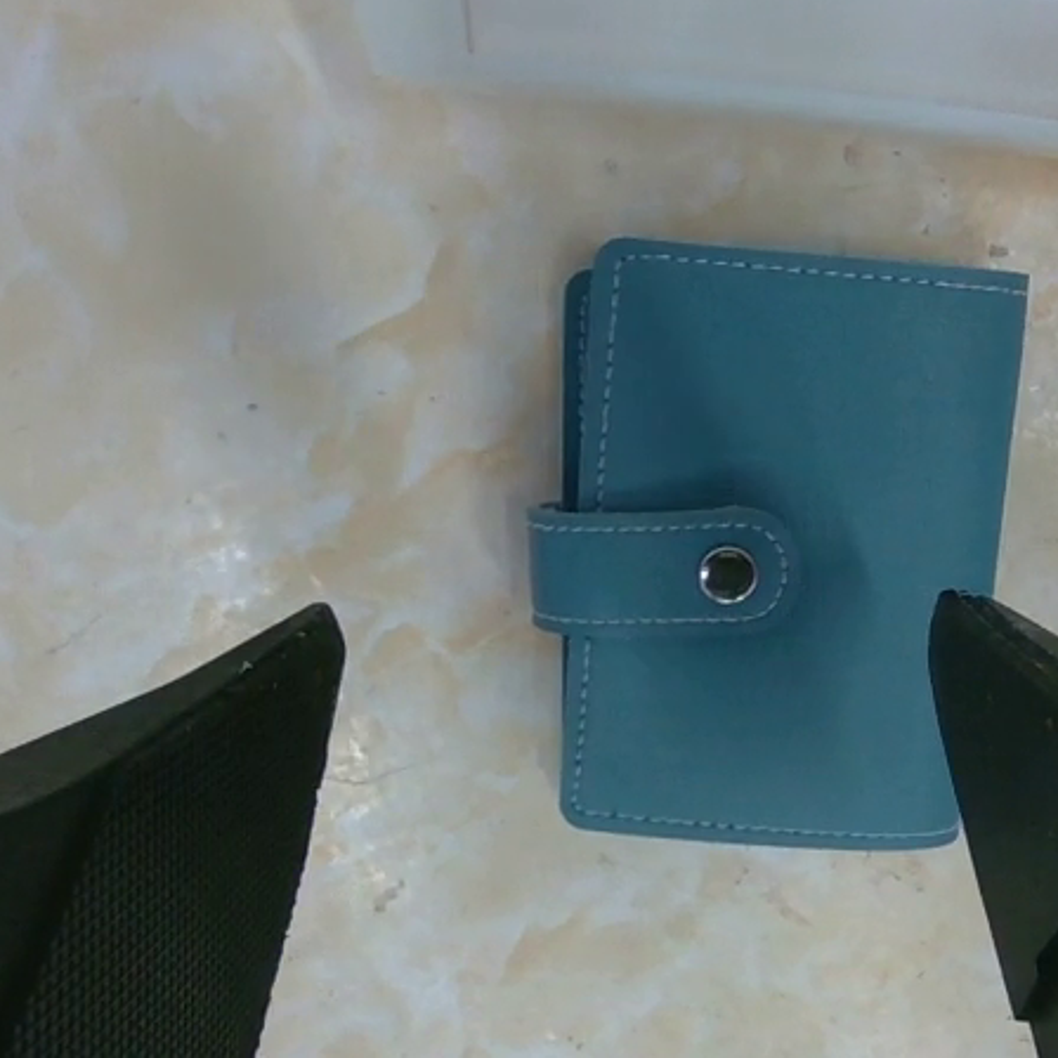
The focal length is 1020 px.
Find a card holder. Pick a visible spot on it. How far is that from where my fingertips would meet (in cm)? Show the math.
Where the fingertips would meet: pixel (649, 624), depth: about 14.9 cm
Card holder: pixel (789, 383), depth: about 16.8 cm
Ahead = object depth - fingertip depth = 16.8 - 14.9 = 1.9 cm
Right of the fingertips: about 2.3 cm
Down from the fingertips: about -3.7 cm
Straight-line distance = sqrt(ahead^2 + right^2 + down^2) = sqrt(1.9^2 + 2.3^2 + (-3.7)^2) = 4.8 cm
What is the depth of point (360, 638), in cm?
19.5
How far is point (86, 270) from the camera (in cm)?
18.0
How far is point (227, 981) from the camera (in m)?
0.105
